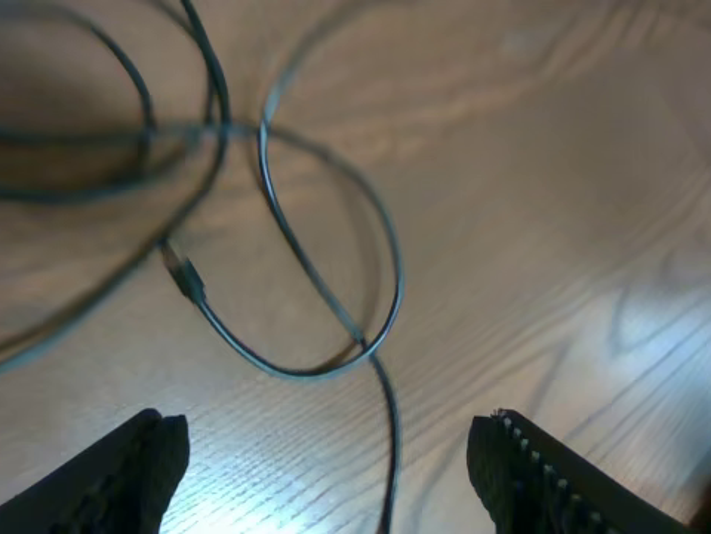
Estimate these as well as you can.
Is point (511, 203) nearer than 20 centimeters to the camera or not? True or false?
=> false
